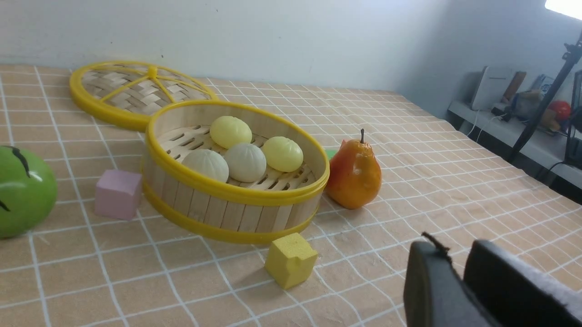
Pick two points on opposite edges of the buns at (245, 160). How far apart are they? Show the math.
Physical size ≈ 4.8 cm
Edge pixels: (240, 143), (252, 182)
Size in pixels = √((252 − 240)² + (182 − 143)²) = 41 px
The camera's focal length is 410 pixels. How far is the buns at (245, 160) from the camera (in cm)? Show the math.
Depth = focal length × physical size / size in pixels = 410 × 4.8 / 41 = 48.0 cm
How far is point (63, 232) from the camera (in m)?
0.38
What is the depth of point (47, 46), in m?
0.64
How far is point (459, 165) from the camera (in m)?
0.80
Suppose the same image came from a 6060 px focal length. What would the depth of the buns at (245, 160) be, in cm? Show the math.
Depth = focal length × physical size / size in pixels = 6060 × 4.8 / 41 = 709.5 cm
